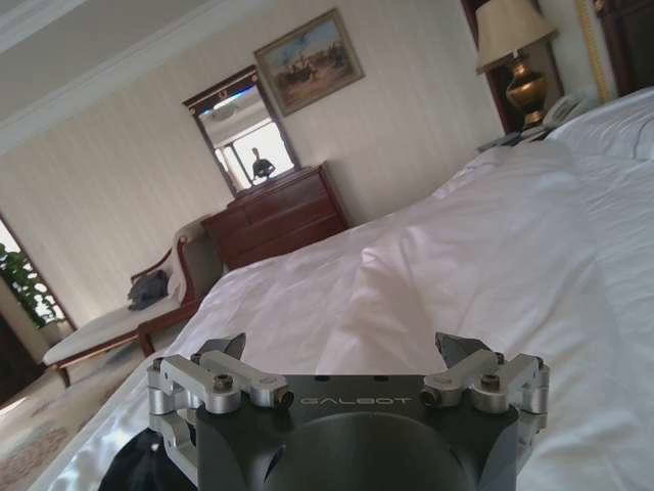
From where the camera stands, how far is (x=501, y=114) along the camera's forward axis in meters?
3.428

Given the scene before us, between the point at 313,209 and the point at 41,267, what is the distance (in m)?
3.150

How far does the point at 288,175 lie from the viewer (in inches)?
142.42

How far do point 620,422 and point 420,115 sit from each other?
3.504 m

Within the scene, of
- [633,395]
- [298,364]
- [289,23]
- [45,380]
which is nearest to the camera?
[633,395]

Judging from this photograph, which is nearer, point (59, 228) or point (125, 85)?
point (125, 85)

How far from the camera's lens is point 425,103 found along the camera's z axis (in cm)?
353.4

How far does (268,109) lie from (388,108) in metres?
1.083

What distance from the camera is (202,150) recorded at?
379.7 cm

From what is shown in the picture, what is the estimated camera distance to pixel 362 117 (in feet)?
11.842

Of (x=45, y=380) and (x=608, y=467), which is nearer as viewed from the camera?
(x=608, y=467)

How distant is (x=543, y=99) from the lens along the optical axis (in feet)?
7.313

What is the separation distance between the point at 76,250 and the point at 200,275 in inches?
66.96

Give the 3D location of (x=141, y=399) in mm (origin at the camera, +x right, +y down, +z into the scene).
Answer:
(-479, 401, 1055)

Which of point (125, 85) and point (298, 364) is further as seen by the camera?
point (125, 85)

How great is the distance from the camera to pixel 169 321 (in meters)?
2.119

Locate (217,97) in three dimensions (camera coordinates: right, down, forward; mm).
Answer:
(-945, -1359, 3599)

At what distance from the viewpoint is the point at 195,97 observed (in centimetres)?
358.2

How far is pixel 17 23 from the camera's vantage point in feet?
8.627

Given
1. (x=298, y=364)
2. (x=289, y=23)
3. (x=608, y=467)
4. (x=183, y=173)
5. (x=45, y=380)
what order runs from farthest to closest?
(x=45, y=380), (x=183, y=173), (x=289, y=23), (x=298, y=364), (x=608, y=467)

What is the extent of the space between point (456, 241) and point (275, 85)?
3327 mm

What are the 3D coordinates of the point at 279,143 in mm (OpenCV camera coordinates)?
(-391, -963, 3686)

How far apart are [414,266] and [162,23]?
368.8cm
